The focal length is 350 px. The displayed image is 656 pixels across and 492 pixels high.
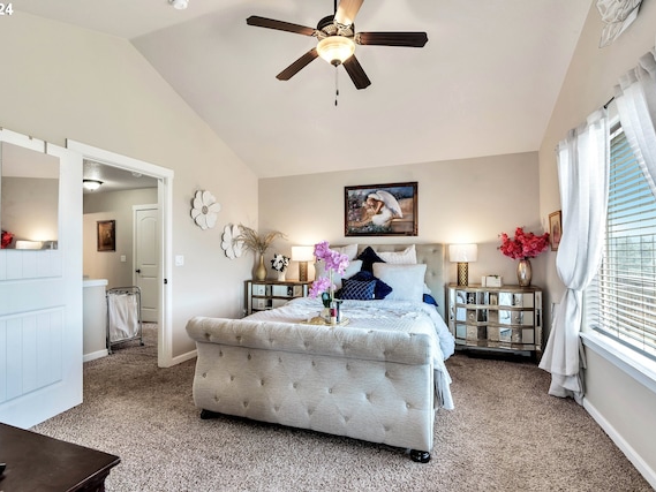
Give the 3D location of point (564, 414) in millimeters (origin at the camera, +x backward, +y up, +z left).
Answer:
(-2627, -1273, -1789)

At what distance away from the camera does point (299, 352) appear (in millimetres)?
2229

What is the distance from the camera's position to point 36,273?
2525 millimetres

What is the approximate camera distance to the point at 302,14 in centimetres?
286

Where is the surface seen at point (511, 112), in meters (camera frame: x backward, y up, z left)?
(-3.65, 1.40, -1.93)

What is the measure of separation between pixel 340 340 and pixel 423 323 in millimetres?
1086

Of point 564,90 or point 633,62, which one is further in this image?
point 564,90

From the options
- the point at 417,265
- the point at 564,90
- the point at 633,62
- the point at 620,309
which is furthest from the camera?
the point at 417,265

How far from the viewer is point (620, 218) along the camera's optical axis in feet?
7.87

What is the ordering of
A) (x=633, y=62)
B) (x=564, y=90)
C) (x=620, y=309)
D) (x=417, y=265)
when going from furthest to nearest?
(x=417, y=265), (x=564, y=90), (x=620, y=309), (x=633, y=62)

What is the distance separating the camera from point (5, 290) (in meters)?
2.34

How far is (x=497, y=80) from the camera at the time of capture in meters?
3.30

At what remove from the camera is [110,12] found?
2730mm

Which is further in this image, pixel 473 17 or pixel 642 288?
pixel 473 17

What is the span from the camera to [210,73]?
3544 mm

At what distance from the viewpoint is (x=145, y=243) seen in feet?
20.4

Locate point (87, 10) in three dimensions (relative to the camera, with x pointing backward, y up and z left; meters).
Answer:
(-2.65, 1.78, 1.83)

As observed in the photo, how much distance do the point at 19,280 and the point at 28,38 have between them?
5.72 feet

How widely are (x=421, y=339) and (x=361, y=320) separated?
1029 millimetres

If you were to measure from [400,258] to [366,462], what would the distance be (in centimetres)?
269

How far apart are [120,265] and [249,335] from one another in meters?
5.27

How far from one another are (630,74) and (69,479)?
2.70 m

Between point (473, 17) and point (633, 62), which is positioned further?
point (473, 17)
